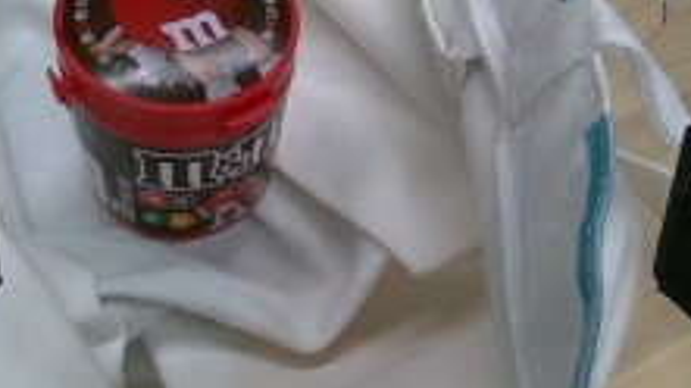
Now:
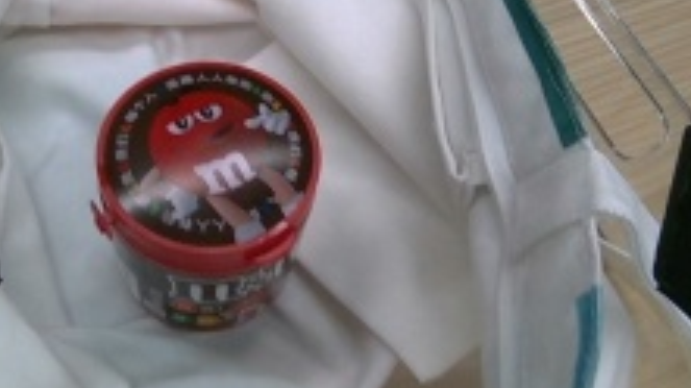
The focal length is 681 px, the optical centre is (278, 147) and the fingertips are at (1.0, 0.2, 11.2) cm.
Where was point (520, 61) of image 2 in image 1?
out of view
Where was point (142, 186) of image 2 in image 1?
[103, 45]
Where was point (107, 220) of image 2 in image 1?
[67, 87]
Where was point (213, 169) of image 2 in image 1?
[182, 27]
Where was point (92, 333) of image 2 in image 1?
[56, 238]
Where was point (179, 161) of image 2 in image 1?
[145, 20]
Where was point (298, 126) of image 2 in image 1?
out of view
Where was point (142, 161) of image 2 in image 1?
[104, 21]
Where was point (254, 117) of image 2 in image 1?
out of view
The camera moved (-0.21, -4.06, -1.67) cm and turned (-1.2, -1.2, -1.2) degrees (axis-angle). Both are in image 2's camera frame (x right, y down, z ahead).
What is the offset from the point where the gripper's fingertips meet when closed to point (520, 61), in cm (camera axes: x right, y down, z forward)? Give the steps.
Same point in image 1: out of view, so can't triangulate
Depth by eye: about 21.4 cm
Right of the camera = (x - centre x) * depth / focal length = (520 - 278) * 21.4 / 681 = 7.6 cm
Down from the camera = (y - centre y) * depth / focal length = (61 - 147) * 21.4 / 681 = -2.7 cm
From the fingertips = (right, down, depth) - fingertips = (7.6, -2.7, 21.4) - (1.0, 0.2, 11.2) = (6.6, -2.9, 10.2) cm
Between the fingers? no
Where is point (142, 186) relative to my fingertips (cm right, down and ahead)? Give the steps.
Same point in image 1: (103, 45)
Lens distortion: small
With the camera's turn undone = (103, 45) rotated by (1.2, 1.2, 1.2) degrees = (120, 27)
Parallax in y = 27 - 186 = -159 px
Pixels from centre = 27 - 147 = -120 px
Depth = (focal length * move down - pixels from centre * move ahead) / parallax = (681 * (-4.06) - (-120) * (-1.67)) / (-159) = (-2764.86 - 200.4) / (-159) = -2965.26 / (-159) = 18.6 cm
Right of the camera = (x - centre x) * depth / focal length = (142 - 278) * 18.6 / 681 = -3.7 cm
Down from the camera = (y - centre y) * depth / focal length = (186 - 147) * 18.6 / 681 = 1.1 cm
From the fingertips = (right, down, depth) - fingertips = (-3.7, 1.1, 18.6) - (1.0, 0.2, 11.2) = (-4.7, 0.9, 7.4) cm
Between the fingers? no
